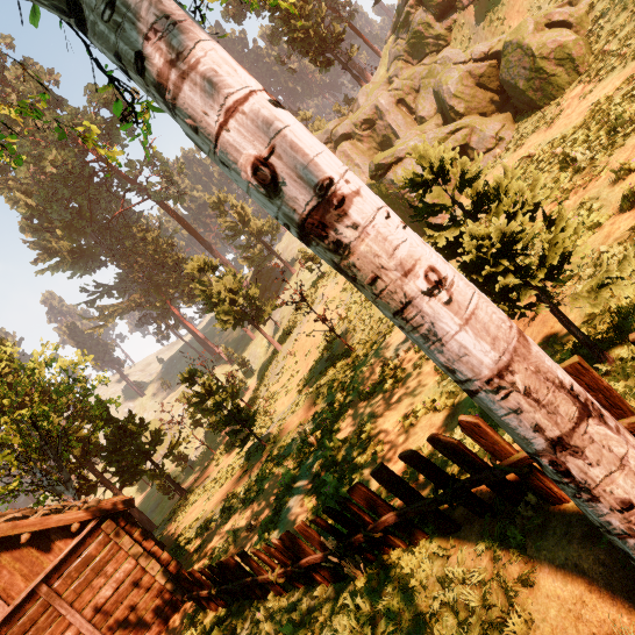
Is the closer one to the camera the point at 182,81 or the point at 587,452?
the point at 182,81

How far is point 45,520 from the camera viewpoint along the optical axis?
10.9 m

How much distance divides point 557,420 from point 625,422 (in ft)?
4.37

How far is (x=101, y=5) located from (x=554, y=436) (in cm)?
360

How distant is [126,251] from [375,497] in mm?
62660

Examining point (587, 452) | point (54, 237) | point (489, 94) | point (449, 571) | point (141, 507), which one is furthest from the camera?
point (54, 237)

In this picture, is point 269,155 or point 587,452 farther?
point 587,452

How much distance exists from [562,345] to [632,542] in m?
3.90

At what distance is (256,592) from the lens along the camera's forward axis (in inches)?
325

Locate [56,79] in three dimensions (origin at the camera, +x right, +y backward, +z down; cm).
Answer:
(-4129, -5793, -3771)

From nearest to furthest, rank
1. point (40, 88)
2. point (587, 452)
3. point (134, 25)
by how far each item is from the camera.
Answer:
point (134, 25), point (587, 452), point (40, 88)

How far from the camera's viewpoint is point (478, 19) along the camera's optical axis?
2453 cm

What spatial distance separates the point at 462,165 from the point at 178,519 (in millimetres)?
24029

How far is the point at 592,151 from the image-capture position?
10178mm

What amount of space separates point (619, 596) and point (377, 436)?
7.21 metres

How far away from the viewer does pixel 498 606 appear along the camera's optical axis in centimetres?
374

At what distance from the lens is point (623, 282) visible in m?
4.01

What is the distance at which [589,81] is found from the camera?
15.0 meters

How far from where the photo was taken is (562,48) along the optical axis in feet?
52.3

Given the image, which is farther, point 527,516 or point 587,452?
point 527,516

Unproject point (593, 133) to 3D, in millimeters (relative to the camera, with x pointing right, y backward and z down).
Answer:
(8576, -11342, -5751)

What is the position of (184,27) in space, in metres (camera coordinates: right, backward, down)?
(-0.73, -2.01, -1.60)

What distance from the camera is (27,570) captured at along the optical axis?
35.2 ft
